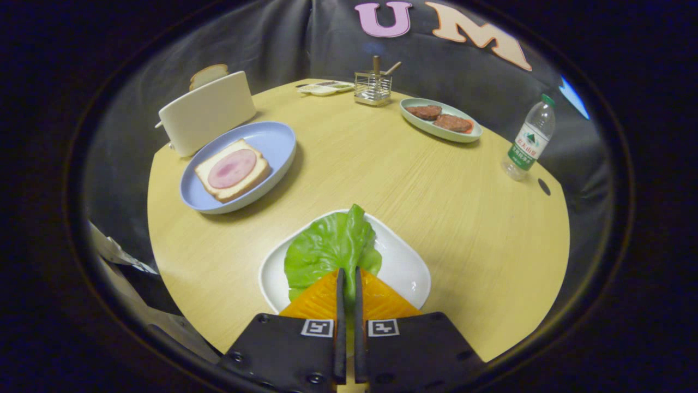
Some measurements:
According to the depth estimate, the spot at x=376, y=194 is 0.222m from the camera.
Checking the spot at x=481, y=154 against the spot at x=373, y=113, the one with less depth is the spot at x=481, y=154.
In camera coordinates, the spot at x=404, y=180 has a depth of 0.238m.
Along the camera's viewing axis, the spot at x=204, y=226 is 0.184m out.
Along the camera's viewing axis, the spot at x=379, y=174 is 0.243m out.
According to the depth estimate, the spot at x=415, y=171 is 0.249m from the camera.
